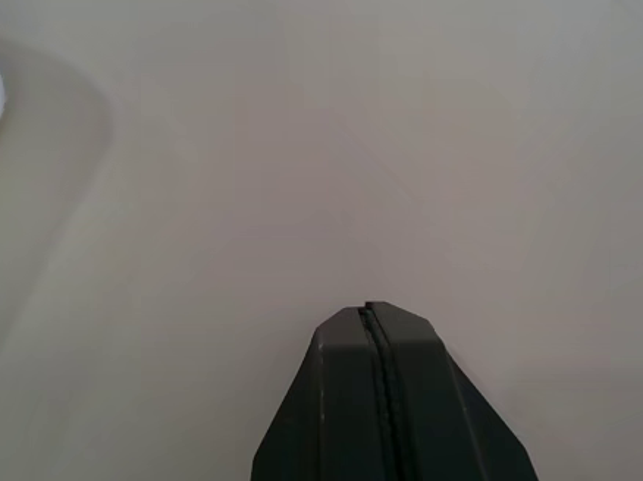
The distance between the lens and point column 104, row 110 is 4 in.
The distance between the lens and point column 72, row 426 is 3 in.
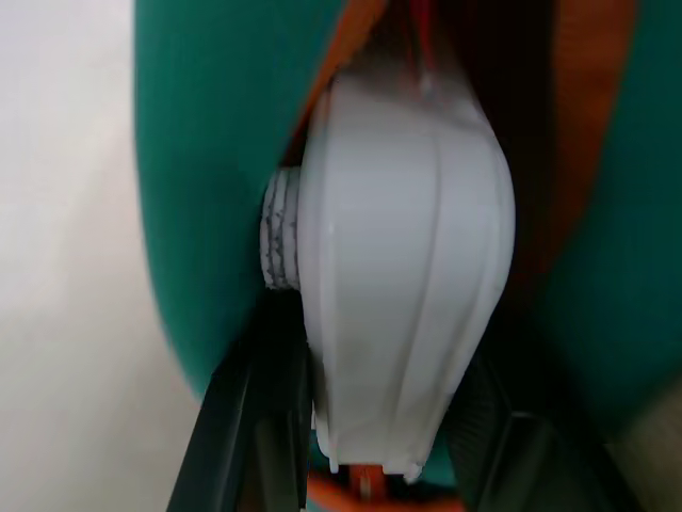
The distance between the lens and the white box seen at column 400, row 276 is 2 in.
The distance between the lens and point column 447, row 323 is 2 in.
